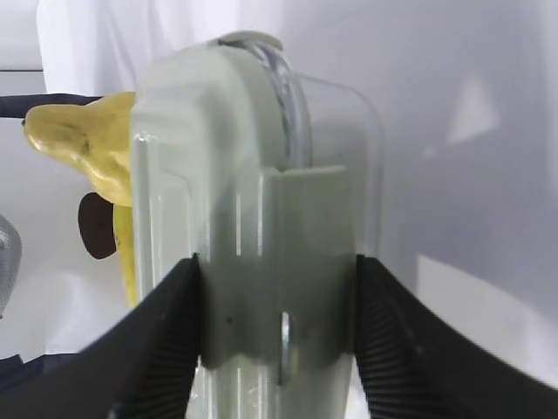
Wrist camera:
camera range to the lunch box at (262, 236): 0.099 metres.
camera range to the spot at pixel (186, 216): 0.128 metres.
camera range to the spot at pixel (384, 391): 0.089 metres.
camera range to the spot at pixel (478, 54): 0.110 metres.
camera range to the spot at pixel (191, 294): 0.099 metres.
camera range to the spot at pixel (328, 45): 0.156 metres.
